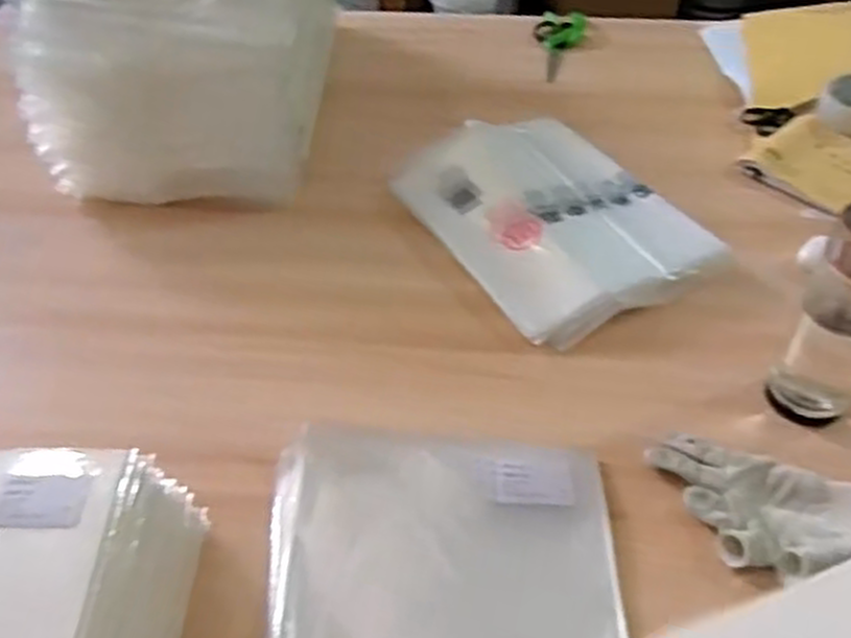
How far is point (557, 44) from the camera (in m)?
1.169
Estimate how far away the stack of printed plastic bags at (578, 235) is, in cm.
86.9
